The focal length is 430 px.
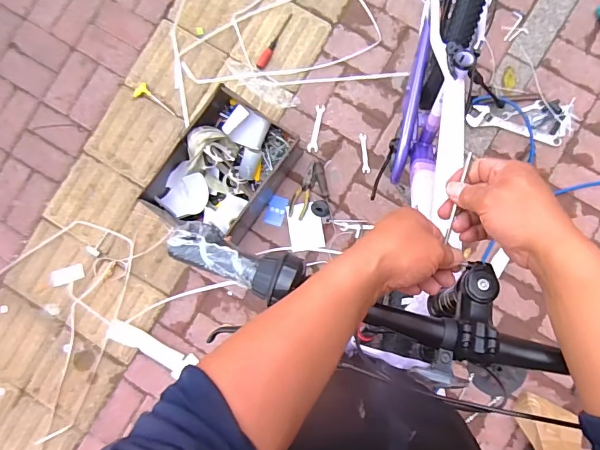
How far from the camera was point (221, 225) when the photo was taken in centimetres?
123.8

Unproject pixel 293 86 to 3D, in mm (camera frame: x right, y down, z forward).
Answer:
(-19, -433, 1341)

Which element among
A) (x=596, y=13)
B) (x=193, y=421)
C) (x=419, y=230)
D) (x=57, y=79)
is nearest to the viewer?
(x=193, y=421)

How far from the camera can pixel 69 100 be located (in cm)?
140.9

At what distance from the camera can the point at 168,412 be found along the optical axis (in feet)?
0.93

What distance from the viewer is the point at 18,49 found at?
1.46 metres

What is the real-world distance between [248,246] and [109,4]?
93.7 cm

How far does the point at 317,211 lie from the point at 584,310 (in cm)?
99.8

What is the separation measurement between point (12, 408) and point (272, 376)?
4.728ft

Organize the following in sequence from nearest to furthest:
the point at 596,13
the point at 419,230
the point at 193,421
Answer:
the point at 193,421
the point at 419,230
the point at 596,13

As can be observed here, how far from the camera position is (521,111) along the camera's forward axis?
1.24m

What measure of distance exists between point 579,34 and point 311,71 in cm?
81.9

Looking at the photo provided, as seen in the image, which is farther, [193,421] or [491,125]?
[491,125]

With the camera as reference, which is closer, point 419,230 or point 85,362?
point 419,230

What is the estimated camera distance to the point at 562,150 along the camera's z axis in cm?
123.7

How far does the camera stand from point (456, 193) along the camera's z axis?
1.444 feet

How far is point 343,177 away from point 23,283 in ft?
3.47

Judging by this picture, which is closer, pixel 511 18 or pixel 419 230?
pixel 419 230

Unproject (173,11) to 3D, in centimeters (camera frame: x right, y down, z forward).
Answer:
(-40.8, -69.3, 141.2)

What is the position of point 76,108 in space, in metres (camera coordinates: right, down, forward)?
(-0.714, -0.373, 1.413)

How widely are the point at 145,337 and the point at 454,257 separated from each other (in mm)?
1153

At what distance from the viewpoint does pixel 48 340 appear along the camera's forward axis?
1.37 m

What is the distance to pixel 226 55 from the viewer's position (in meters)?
1.36
